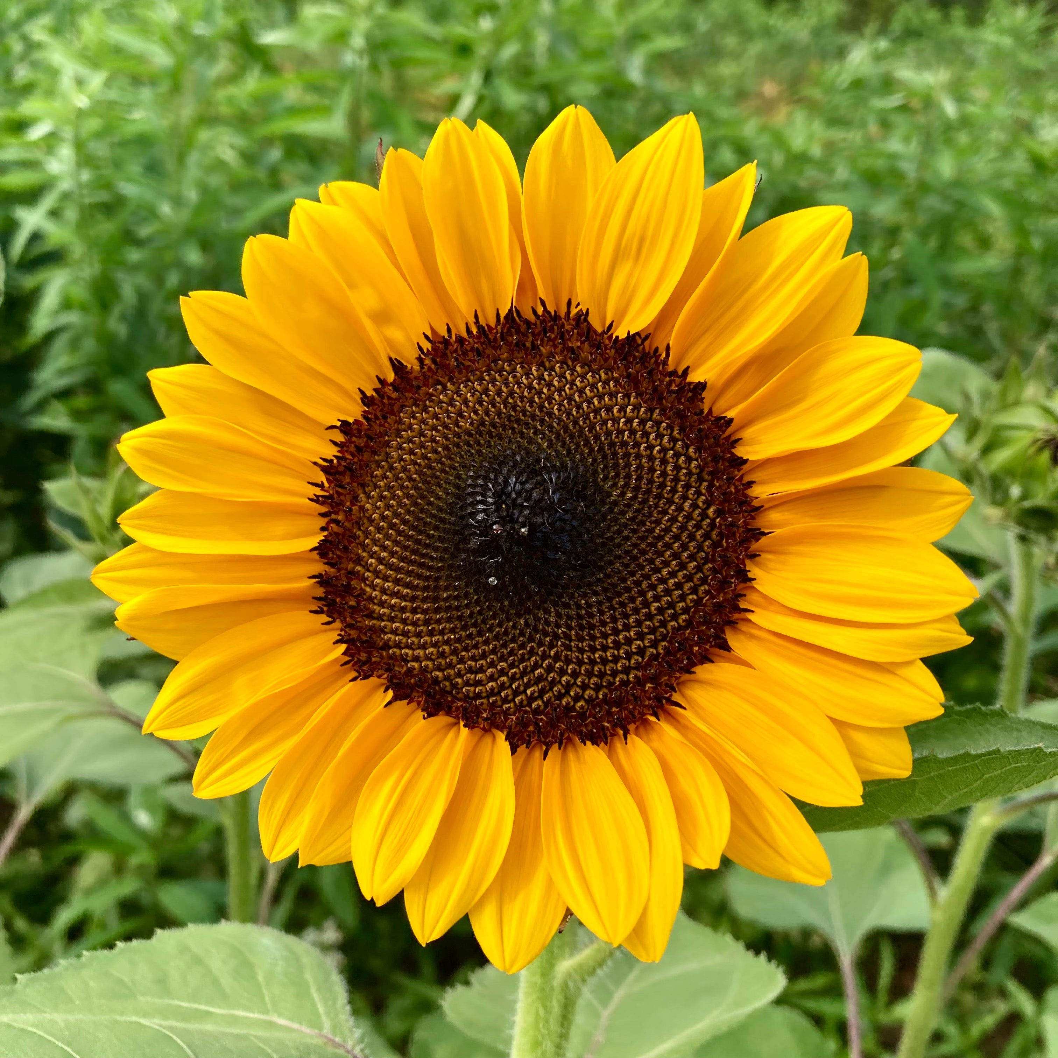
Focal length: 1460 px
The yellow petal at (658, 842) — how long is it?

3.6 cm

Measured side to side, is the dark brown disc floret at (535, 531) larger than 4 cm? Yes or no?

Yes

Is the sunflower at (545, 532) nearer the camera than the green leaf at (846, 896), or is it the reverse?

The sunflower

